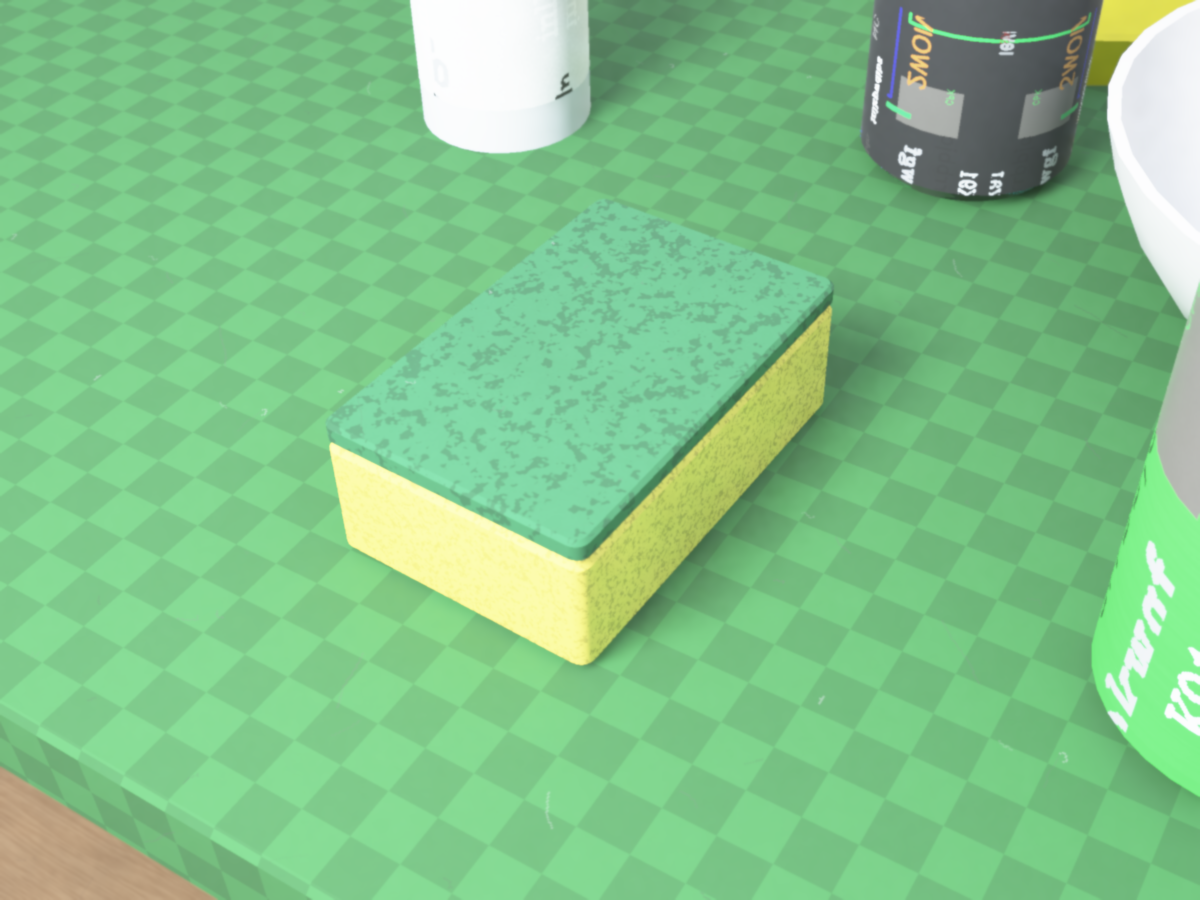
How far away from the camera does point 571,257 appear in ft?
1.219

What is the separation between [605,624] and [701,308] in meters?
0.081

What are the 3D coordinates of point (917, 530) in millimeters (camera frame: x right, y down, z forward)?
(74, 19, 354)

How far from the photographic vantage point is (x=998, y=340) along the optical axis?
40.6 cm

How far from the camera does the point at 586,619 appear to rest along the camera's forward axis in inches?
12.37

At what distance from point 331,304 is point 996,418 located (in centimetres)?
18.4

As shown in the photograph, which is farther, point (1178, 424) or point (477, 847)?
point (477, 847)

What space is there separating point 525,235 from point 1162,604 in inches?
9.09

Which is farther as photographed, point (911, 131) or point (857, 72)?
point (857, 72)

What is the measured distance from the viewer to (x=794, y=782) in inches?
11.90

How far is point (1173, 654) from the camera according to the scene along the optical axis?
0.914 feet

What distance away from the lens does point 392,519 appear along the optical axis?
1.095 feet

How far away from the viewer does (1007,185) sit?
1.463 feet

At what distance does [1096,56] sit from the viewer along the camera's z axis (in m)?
0.499

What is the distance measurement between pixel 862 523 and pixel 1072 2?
16.4 centimetres

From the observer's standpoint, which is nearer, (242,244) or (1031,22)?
(1031,22)

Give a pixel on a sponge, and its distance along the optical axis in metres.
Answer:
(583,423), 0.326 metres

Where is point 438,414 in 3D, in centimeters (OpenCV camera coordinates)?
(-3.5, -0.8, 32.9)
